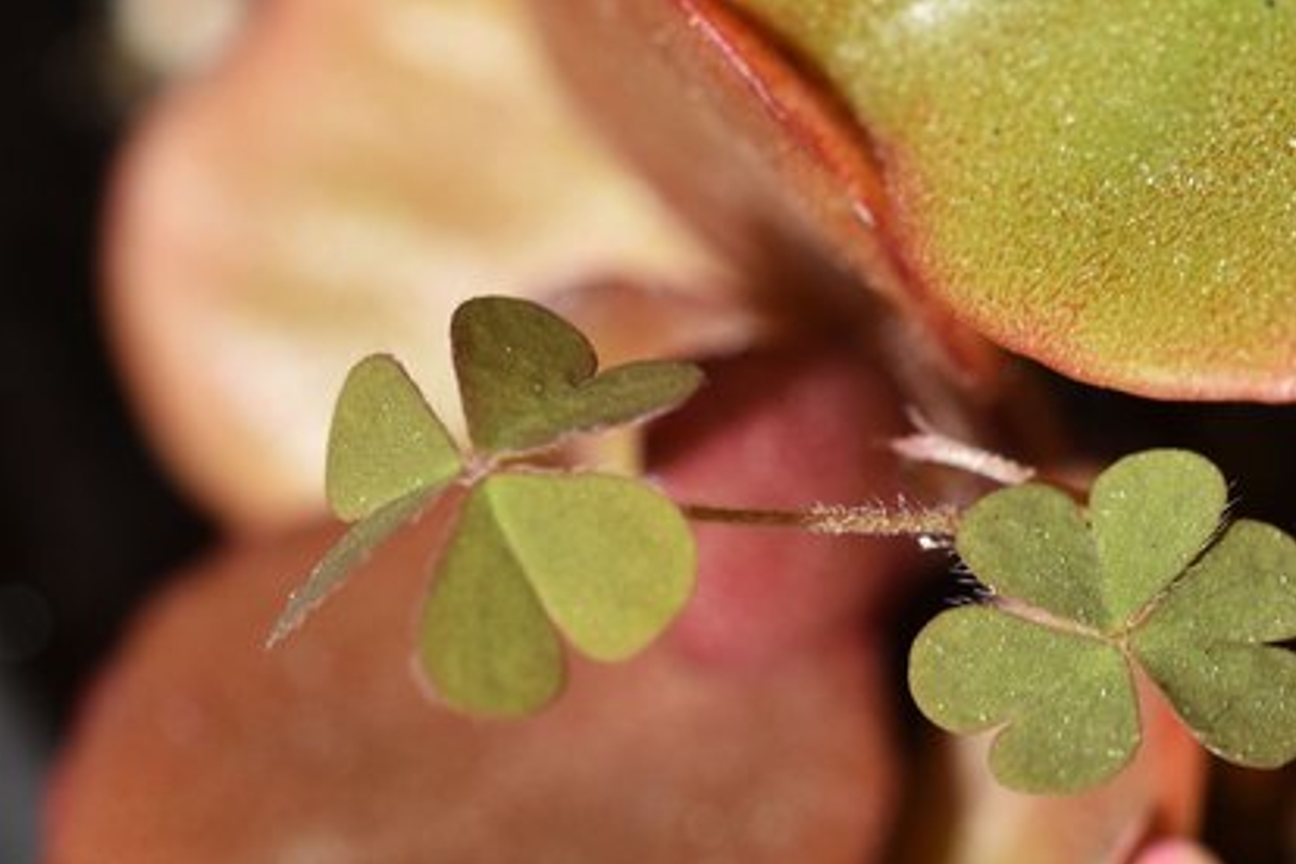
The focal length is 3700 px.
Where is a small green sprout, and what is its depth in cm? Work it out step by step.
Location: (511, 505)
Edge pixels: (458, 308), (561, 687)
Size in the image = √((561 − 458)² + (687 − 308)²) = 393 px
Actual size ≈ 1.1 cm
Distance from the camera = focal length × actual size / size in the image = 3700 × 1.1 / 393 = 10.4 cm
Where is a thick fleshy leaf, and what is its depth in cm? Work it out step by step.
Location: (442, 856)
Edge pixels: (48, 862), (874, 849)
Size in the image = √((874 − 48)² + (862 − 849)²) = 826 px
Actual size ≈ 2.8 cm
Distance from the camera = focal length × actual size / size in the image = 3700 × 2.8 / 826 = 12.5 cm
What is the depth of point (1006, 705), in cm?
10.4
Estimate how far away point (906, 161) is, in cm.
10.9
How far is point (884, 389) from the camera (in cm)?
12.2
